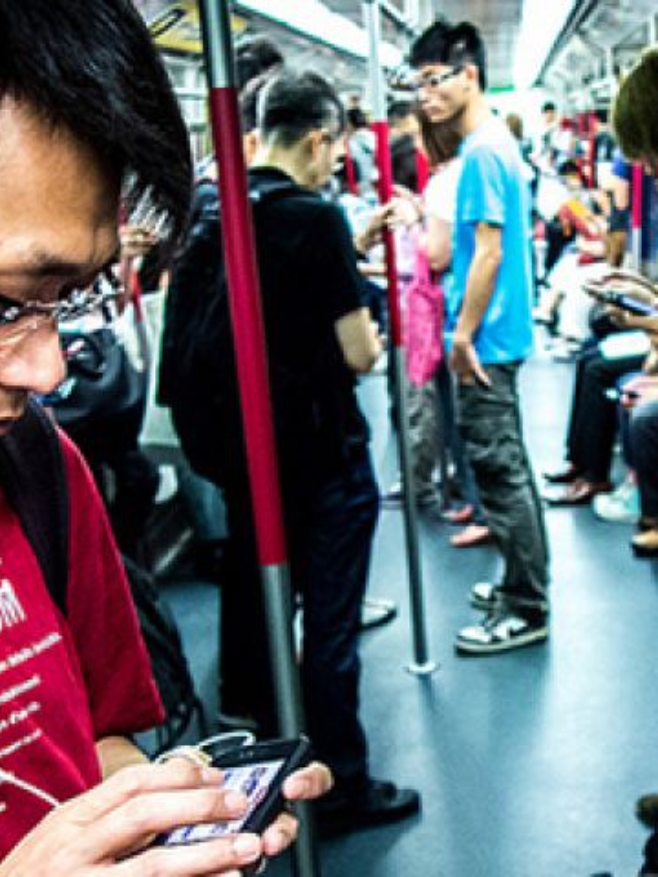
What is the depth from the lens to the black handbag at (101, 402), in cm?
289.1
